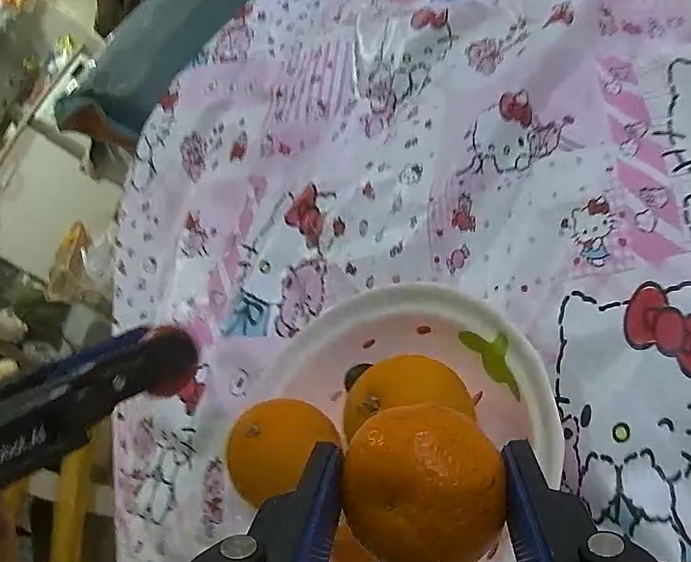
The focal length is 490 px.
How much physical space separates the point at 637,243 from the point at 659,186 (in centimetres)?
3.6

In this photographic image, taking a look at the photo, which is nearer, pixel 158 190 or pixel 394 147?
pixel 394 147

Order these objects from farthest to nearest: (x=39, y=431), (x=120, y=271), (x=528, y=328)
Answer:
(x=120, y=271), (x=528, y=328), (x=39, y=431)

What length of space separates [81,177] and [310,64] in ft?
7.870

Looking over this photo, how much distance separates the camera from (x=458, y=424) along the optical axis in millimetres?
104

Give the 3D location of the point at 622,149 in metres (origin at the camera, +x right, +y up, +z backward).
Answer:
(0.146, 0.075, -0.225)

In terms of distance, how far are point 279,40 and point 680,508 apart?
0.561 metres

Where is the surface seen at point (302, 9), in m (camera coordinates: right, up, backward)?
(-0.062, 0.327, -0.523)

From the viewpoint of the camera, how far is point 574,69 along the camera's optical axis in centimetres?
26.9

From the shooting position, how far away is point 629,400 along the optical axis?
6.45 inches

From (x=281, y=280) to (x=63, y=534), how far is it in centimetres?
139.5

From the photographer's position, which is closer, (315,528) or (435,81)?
(315,528)

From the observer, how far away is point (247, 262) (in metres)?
0.388

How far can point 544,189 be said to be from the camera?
0.246 meters

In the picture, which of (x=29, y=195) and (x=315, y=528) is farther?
(x=29, y=195)

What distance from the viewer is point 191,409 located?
0.339m

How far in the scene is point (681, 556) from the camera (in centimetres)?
12.3

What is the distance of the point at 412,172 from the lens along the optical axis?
30.2cm

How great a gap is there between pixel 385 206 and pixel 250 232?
5.80 inches

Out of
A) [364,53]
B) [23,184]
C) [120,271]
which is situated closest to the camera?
[364,53]

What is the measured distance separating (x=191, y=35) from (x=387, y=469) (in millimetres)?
644

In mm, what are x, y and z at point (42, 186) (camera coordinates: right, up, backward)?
(-1604, 527, -2162)

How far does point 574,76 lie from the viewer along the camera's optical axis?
269 millimetres
